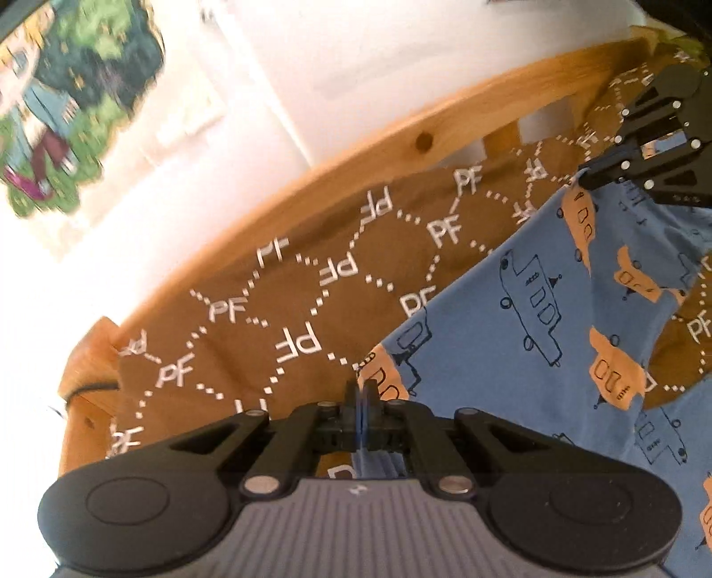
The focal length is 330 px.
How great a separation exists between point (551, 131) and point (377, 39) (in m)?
0.251

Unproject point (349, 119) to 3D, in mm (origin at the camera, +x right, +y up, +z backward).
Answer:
(-11, 213, -328)

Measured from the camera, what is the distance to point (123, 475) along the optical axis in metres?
0.053

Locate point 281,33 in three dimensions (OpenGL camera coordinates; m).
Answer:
(-0.079, 0.281, -0.242)

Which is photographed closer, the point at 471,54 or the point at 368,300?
the point at 368,300

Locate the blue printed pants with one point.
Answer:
(534, 311)

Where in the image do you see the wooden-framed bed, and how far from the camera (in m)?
(378, 151), 0.302 m

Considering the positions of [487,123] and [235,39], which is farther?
[487,123]

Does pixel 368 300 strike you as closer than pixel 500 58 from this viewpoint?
Yes

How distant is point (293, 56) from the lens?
0.866 ft

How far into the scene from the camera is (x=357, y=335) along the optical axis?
257 mm

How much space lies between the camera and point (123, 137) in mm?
243

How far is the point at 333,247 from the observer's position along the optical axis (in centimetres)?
29.5

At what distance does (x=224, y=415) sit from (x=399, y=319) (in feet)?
0.507

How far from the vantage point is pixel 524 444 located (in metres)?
0.074

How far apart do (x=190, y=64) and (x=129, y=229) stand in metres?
0.195

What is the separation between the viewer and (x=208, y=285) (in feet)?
0.923

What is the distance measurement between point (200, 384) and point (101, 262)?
9.76 inches

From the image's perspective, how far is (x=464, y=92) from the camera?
29.2cm
